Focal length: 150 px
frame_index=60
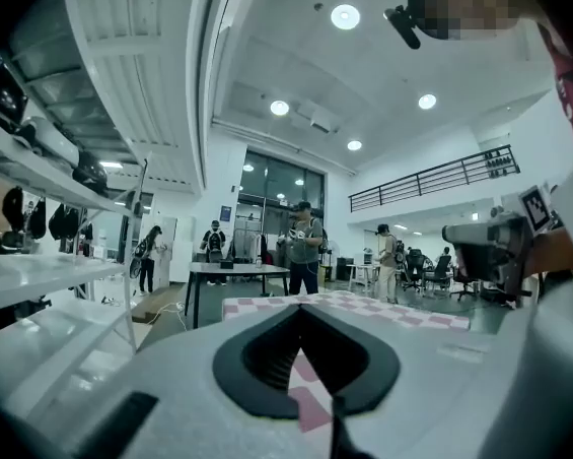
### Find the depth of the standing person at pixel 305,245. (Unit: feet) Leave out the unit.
6.3

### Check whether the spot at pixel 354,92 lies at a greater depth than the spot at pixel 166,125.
Yep.

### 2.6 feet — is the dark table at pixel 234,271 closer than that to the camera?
Nope.

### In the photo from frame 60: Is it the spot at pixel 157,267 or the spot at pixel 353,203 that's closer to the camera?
spot at pixel 157,267

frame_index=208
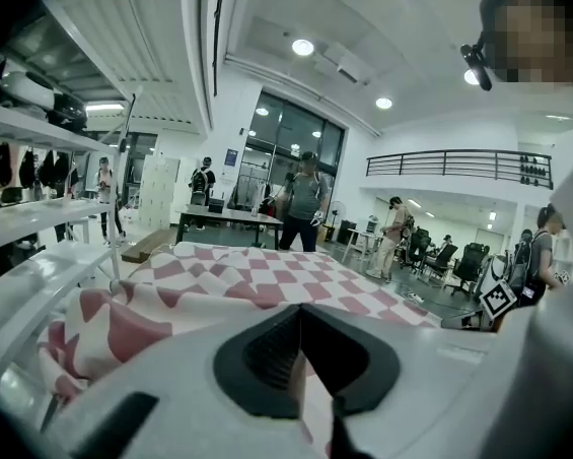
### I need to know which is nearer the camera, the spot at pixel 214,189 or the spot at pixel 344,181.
spot at pixel 214,189

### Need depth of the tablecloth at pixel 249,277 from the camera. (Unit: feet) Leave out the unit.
1.4

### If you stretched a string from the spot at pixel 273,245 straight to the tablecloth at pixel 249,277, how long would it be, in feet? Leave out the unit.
9.7

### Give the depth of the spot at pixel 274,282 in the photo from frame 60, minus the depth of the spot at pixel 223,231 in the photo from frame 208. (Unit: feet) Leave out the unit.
2.0

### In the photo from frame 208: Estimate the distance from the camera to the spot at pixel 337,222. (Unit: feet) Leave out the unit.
17.7

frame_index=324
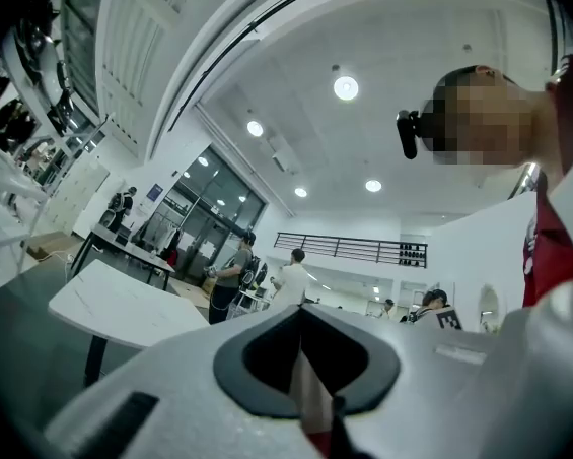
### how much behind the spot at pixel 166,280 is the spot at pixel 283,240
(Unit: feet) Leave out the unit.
17.4

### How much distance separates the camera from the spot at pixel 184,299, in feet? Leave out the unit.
3.1

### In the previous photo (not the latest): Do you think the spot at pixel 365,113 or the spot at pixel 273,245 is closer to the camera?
spot at pixel 273,245

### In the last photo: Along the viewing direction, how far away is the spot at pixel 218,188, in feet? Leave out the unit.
17.6

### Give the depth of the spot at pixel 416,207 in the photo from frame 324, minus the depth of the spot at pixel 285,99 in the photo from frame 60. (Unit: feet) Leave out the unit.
2.5

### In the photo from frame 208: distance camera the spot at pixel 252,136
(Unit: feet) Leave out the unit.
13.8

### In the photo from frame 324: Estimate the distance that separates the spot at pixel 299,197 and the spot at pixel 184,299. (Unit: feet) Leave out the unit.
21.5

